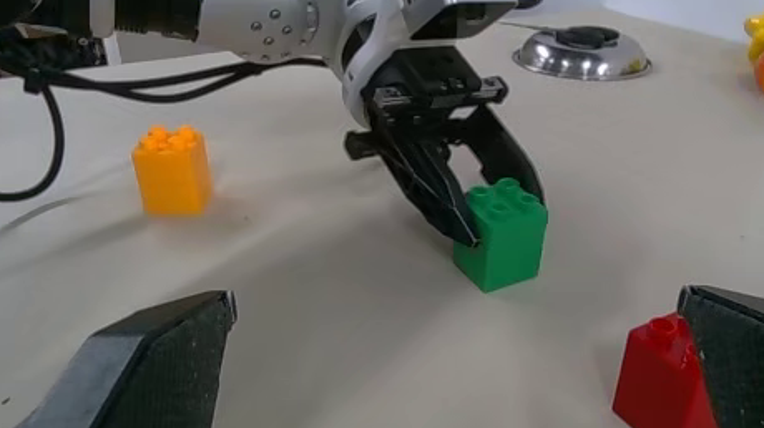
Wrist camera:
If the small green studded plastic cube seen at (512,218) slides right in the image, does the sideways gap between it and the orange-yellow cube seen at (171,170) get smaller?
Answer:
no
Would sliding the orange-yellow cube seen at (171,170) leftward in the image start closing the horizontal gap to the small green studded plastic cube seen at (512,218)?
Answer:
no
